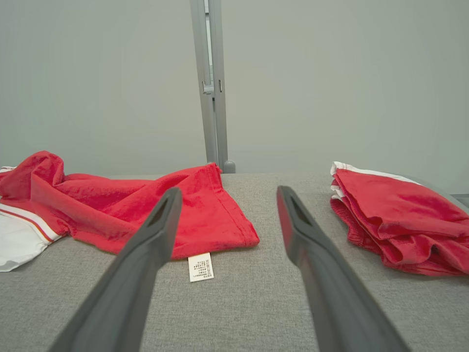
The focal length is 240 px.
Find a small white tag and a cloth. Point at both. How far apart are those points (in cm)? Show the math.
Small white tag: pixel (199, 262), depth ≈ 27.8 cm
Cloth: pixel (410, 226), depth ≈ 24.1 cm
Difference in the image plane ≈ 22.5 cm
Depth difference = 27.8 − 24.1 = 3.7 cm
Total distance = √(difference in the image plane² + depth difference²) = √(22.5² + 3.7²) = 22.8 cm
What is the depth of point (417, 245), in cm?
24.1
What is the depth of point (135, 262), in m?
0.073
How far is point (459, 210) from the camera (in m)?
0.296
